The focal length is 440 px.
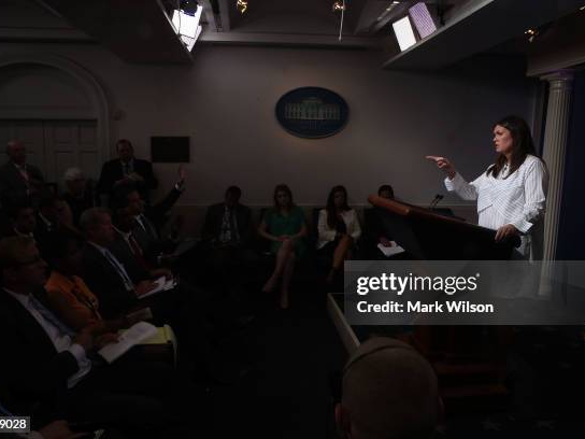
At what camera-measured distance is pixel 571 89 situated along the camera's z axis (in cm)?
418

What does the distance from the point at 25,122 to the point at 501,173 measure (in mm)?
5066

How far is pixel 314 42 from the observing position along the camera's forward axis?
503 cm

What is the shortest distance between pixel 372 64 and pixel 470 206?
7.14ft

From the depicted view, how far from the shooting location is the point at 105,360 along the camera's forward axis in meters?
1.91

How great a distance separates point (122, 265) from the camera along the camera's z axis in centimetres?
277

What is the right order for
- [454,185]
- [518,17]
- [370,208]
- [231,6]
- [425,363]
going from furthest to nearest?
1. [370,208]
2. [231,6]
3. [518,17]
4. [454,185]
5. [425,363]

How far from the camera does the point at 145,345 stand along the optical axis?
2102 mm

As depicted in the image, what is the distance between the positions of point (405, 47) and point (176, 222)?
3.14 meters

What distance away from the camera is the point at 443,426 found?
73.0 inches

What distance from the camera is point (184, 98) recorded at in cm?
517

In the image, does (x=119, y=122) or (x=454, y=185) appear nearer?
(x=454, y=185)

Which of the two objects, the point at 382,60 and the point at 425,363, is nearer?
the point at 425,363

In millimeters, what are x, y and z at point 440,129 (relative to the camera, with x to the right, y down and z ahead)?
(1847, -1123, 5583)

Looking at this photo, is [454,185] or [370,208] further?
[370,208]

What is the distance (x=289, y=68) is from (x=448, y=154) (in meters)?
2.26

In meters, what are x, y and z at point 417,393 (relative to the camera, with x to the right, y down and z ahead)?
(0.24, 0.33, 0.84)

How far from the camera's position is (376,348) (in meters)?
0.90

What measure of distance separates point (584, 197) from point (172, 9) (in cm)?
396

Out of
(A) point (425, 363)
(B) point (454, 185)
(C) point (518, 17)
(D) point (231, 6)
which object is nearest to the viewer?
(A) point (425, 363)

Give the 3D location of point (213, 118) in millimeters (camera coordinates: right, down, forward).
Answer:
(-940, -1194, 5254)

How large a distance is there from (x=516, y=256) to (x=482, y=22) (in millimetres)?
1927

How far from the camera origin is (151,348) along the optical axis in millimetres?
2098
